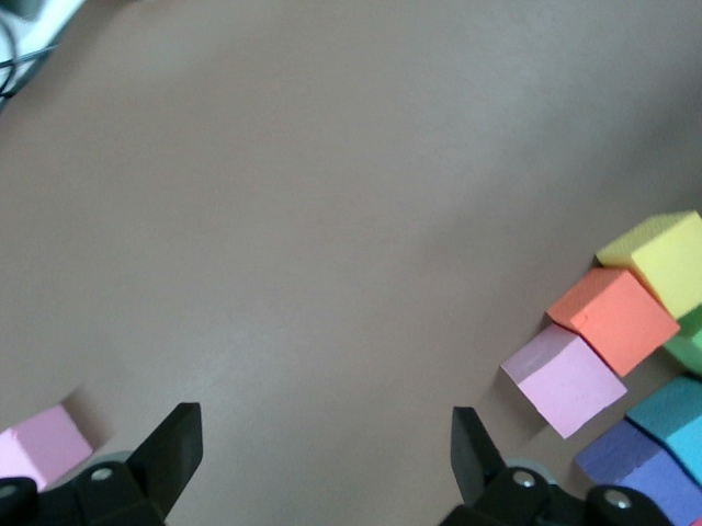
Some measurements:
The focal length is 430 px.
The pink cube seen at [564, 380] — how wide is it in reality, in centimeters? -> approx. 6.5 centimeters
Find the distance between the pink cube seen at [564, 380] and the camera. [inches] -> approx. 13.4 inches
